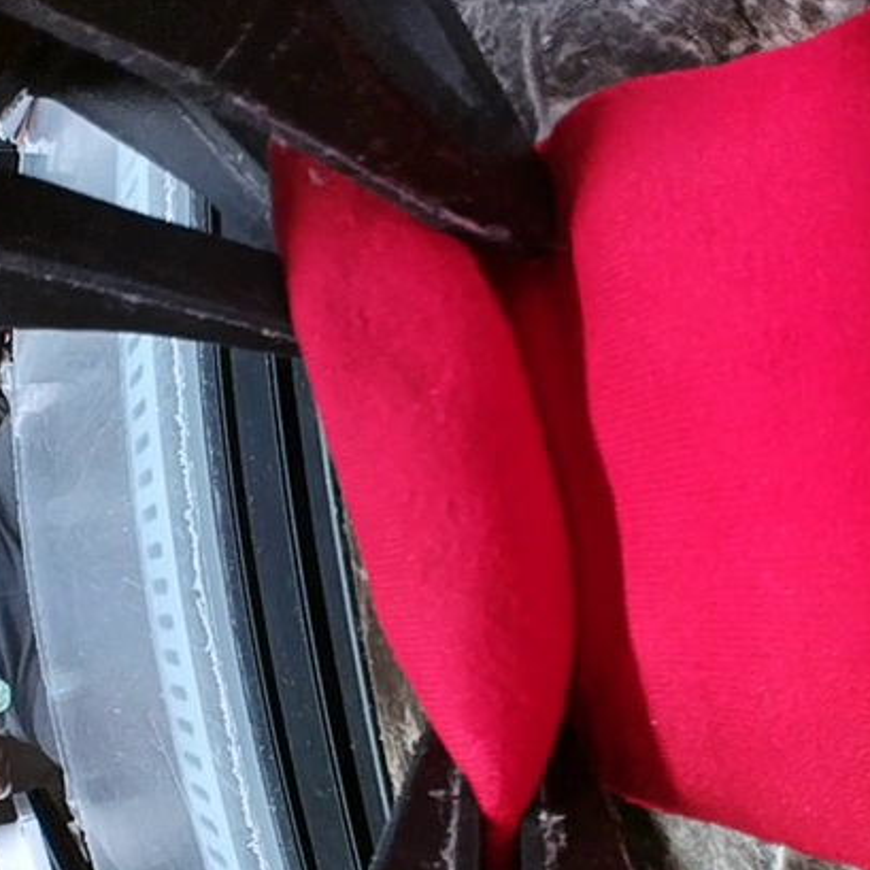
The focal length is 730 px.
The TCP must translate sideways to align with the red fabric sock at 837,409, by 28 mm to the right.
